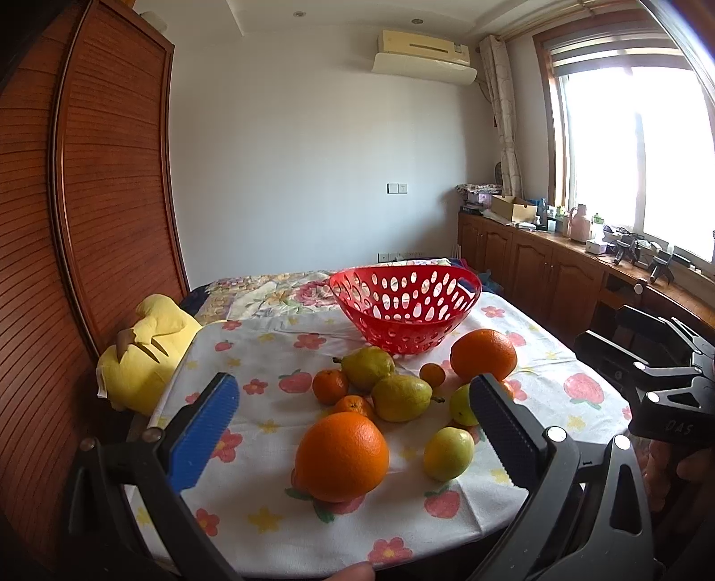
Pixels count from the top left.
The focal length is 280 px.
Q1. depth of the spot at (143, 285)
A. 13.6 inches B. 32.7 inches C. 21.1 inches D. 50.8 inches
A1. B

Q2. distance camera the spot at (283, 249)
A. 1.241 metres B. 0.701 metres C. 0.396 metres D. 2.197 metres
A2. D

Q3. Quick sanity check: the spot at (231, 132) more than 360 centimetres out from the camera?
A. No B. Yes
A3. A

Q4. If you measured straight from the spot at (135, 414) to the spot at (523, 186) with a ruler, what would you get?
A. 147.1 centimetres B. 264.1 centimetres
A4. B

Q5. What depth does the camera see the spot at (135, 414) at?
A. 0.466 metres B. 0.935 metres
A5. A

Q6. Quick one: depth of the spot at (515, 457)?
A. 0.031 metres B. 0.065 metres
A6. B

